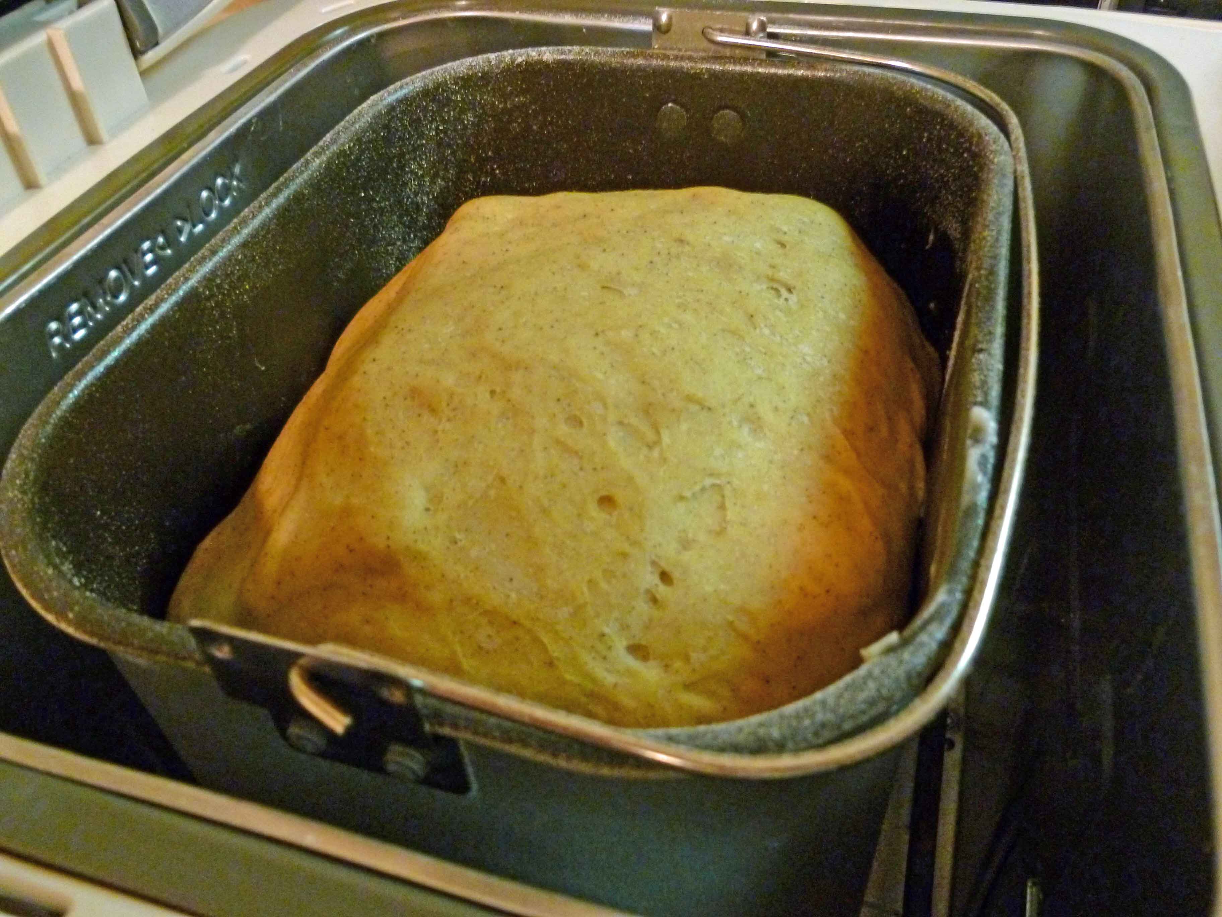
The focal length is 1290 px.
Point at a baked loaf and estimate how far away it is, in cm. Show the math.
Pixel: (604, 457)
Edges: (194, 555), (934, 390)
Size in the image = √((934 − 194)² + (555 − 390)²) = 758 px
Physical size ≈ 14.0 cm
Distance from the camera = focal length × physical size / size in the image = 1290 × 14.0 / 758 = 23.8 cm
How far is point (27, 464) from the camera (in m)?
0.216
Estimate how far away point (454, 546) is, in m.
0.230
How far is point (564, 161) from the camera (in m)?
0.323
